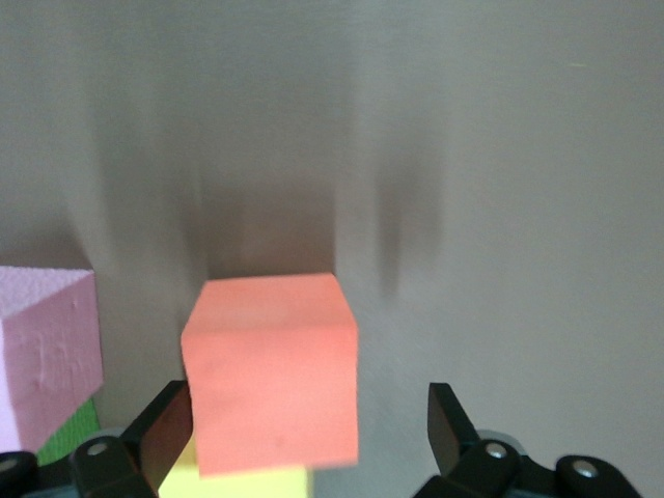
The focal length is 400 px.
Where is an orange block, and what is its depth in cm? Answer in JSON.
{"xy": [271, 370], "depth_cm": 14.0}
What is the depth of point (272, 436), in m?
0.14
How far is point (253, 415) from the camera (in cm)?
14.2
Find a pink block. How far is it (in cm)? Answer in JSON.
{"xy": [46, 354], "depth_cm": 16.6}
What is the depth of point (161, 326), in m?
0.21
